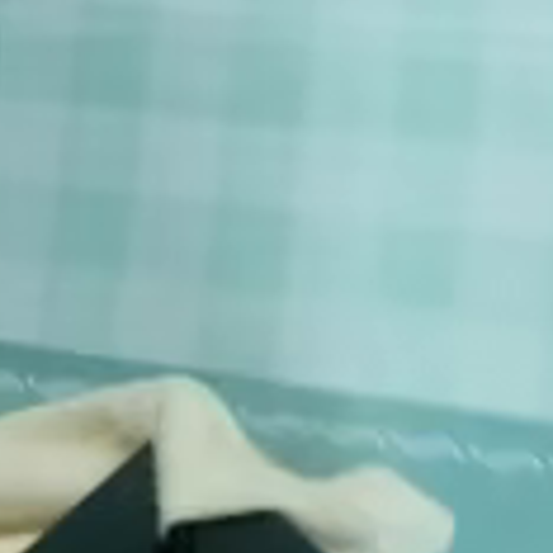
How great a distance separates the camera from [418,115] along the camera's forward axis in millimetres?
527

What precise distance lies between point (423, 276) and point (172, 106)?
0.15 meters

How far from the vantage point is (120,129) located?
531mm

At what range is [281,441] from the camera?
51.6 centimetres

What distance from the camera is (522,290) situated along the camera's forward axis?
1.695 ft

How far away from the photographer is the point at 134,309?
52.4 cm

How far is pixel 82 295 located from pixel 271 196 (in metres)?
0.10

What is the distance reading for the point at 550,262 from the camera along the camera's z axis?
1.696ft

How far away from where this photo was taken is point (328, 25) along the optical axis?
53.0cm

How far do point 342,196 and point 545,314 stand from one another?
10.8 cm

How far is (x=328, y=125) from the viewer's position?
0.53 metres

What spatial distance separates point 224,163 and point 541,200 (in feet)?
0.49

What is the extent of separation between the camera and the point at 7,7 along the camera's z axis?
538mm

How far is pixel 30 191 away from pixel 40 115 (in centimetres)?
3.9

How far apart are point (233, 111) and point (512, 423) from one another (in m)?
0.20

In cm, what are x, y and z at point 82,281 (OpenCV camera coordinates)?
(-9.5, 0.2, 52.6)

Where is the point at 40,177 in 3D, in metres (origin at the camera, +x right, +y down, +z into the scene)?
(-0.117, -0.050, 0.530)

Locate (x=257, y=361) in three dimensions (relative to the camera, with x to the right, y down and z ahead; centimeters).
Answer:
(-0.9, 4.1, 52.0)
